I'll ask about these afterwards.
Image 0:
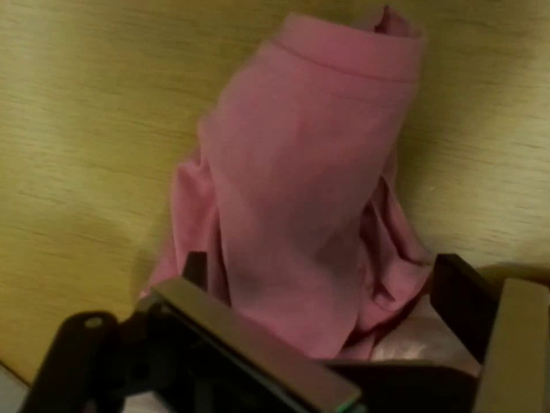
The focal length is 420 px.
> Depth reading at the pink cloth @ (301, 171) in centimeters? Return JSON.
{"result_cm": 15.3}
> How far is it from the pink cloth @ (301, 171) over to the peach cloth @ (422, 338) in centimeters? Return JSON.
{"result_cm": 9.7}
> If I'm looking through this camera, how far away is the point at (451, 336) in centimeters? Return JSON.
{"result_cm": 18.9}
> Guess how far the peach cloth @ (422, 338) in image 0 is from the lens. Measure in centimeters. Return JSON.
{"result_cm": 19.0}
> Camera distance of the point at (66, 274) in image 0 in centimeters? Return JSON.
{"result_cm": 24.0}
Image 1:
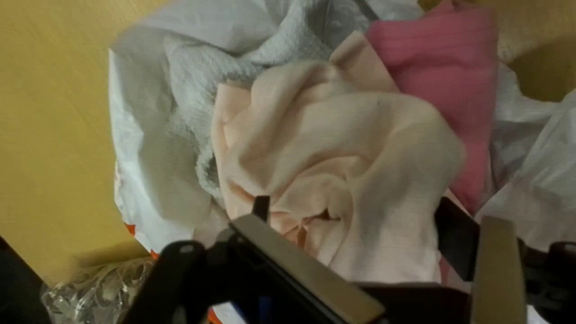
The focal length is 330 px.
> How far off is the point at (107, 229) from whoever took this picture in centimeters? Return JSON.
{"result_cm": 42.2}
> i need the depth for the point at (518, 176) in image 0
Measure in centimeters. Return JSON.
{"result_cm": 18.7}
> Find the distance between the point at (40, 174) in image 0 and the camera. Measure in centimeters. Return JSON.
{"result_cm": 21.9}
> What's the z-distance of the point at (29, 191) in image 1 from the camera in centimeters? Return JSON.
{"result_cm": 43.7}
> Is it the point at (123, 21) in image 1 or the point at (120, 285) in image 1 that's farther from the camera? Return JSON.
{"result": "point at (120, 285) in image 1"}
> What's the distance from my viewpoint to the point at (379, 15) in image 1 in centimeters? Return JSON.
{"result_cm": 20.3}
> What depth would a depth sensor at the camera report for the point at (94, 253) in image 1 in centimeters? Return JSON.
{"result_cm": 45.3}
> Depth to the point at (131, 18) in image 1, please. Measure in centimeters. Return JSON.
{"result_cm": 28.5}
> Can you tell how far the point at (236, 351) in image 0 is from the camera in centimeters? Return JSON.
{"result_cm": 9.0}
